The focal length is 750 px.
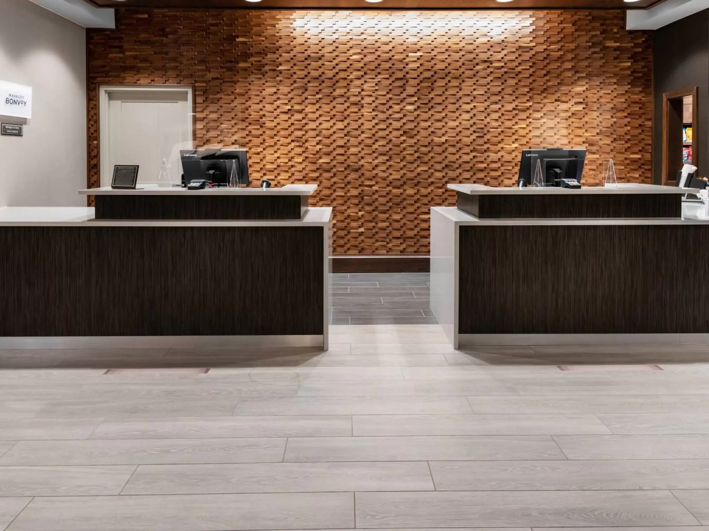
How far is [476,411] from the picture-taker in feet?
12.2

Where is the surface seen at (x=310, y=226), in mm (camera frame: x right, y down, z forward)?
(-290, -259, 4967)

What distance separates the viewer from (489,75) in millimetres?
9028

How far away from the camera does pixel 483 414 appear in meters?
3.68

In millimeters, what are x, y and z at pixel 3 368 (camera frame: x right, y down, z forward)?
(-2122, 626, 4554)

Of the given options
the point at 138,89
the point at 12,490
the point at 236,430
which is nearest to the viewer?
the point at 12,490

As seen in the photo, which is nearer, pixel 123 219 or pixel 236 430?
pixel 236 430

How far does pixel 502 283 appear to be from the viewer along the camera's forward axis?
5083 mm

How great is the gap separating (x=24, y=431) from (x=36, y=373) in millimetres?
1090

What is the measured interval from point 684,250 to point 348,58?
16.8 ft

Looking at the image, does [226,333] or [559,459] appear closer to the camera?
[559,459]

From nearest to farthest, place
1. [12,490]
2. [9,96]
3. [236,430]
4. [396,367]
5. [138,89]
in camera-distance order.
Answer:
[12,490] < [236,430] < [396,367] < [9,96] < [138,89]

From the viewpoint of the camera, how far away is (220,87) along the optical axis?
9.00 m

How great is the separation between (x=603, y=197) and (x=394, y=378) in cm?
200

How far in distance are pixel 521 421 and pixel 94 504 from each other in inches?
75.9

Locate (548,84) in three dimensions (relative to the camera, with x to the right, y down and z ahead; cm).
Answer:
(233, -219, 904)

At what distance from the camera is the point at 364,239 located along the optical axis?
932 cm

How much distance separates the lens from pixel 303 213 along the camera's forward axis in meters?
5.45

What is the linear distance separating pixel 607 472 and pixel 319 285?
8.24 feet

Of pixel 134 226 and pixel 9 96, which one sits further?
pixel 9 96

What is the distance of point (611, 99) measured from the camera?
912 cm

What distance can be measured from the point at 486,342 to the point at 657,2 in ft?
16.9

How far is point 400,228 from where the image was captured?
9.29 m
